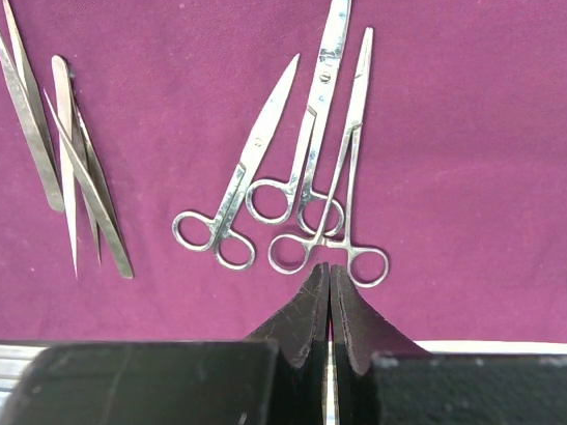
The cloth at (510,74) is positioned to the gripper's right.
Right now, the scissors at (264,128) are 9.2 cm from the gripper tips.
The remaining forward travel before the fingers are even with the cloth is 7.9 cm.
